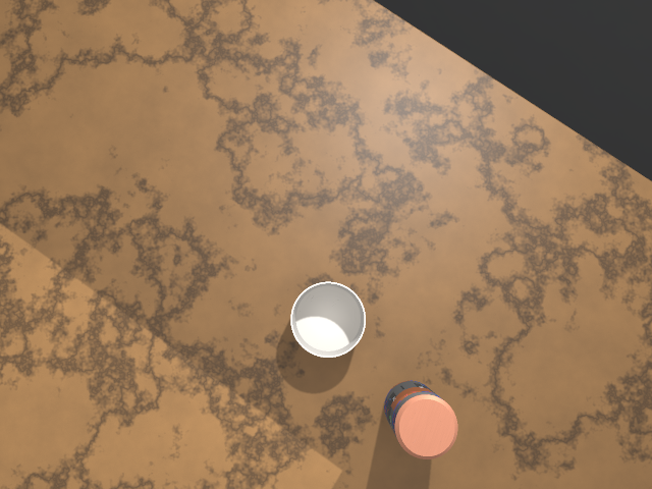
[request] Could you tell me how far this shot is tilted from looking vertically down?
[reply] 6°.
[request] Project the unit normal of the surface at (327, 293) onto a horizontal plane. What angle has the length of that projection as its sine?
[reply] 0°.
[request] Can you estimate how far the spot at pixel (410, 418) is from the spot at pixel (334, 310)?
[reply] 7 inches.
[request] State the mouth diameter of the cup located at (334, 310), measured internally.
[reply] 3 inches.
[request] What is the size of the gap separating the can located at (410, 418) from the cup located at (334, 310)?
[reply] 3 inches.
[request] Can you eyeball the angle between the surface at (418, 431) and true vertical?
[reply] 90°.
